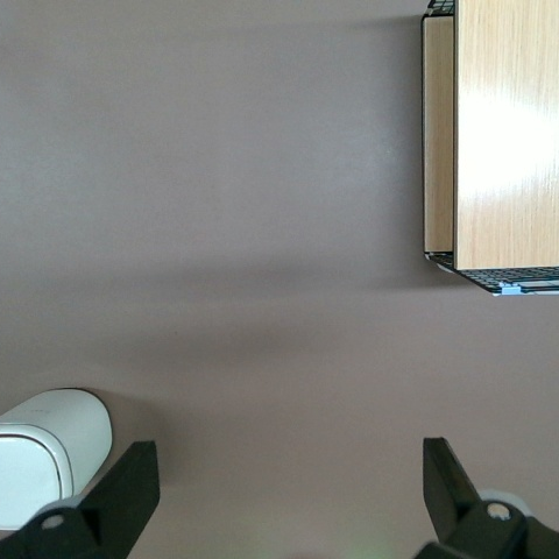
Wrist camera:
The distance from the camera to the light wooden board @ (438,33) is 55 cm.
